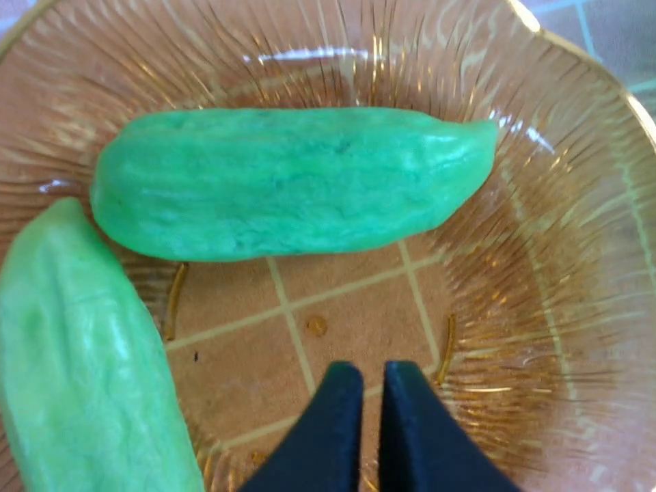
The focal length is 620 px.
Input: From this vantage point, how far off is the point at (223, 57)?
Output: Close to 187 millimeters.
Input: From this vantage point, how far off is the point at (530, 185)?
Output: Close to 216 millimeters.
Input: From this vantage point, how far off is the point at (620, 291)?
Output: Close to 216 millimeters.
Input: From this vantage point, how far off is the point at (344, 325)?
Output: Close to 220 millimeters.
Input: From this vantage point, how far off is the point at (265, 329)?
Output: Close to 216 millimeters.
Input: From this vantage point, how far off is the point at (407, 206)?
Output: Close to 175 millimeters.
